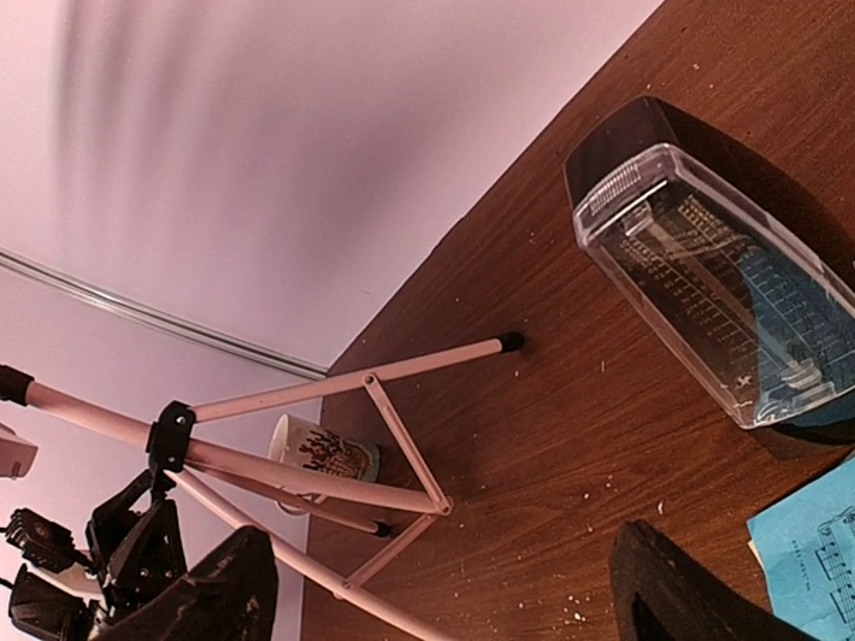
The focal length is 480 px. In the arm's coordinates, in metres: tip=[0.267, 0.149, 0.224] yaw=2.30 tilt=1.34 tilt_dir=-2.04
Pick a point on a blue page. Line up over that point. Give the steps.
Blue page: at (817, 541)
Going straight down, the gripper lands at: (794, 545)
Error right in the image ≈ 0.013 m
Error up in the image ≈ -0.004 m
Image right, in the arm's axes = (cos(yaw), sin(yaw)) = (cos(2.30), sin(2.30)) = (-0.666, 0.746)
Image up, in the arm's axes = (-sin(yaw), cos(yaw)) = (-0.746, -0.666)
Move = error right * image right + error up * image up = 0.013 * (-0.666, 0.746) + (-0.004) * (-0.746, -0.666) = (-0.006, 0.012) m
Target = tip + move = (0.267, 0.149) + (-0.006, 0.012) = (0.261, 0.161) m
Length of the move = sqrt((-0.006)^2 + 0.012^2) = 0.013 m
Lined up already (within 0.02 m)? 0.013 < 0.02, so yes
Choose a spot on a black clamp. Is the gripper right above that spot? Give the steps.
Black clamp: at (168, 438)
Going straight down, the gripper lands at: (794, 545)
Error right in the image ≈ -0.262 m
Error up in the image ≈ 0.107 m
Image right, in the arm's axes = (cos(yaw), sin(yaw)) = (cos(2.30), sin(2.30)) = (-0.666, 0.746)
Image up, in the arm's axes = (-sin(yaw), cos(yaw)) = (-0.746, -0.666)
Move = error right * image right + error up * image up = -0.262 * (-0.666, 0.746) + 0.107 * (-0.746, -0.666) = (0.095, -0.267) m
Target = tip + move = (0.267, 0.149) + (0.095, -0.267) = (0.362, -0.118) m
Length of the move = sqrt(0.095^2 + (-0.267)^2) = 0.283 m
Lined up (within 0.02 m)? 0.283 >= 0.02, so no
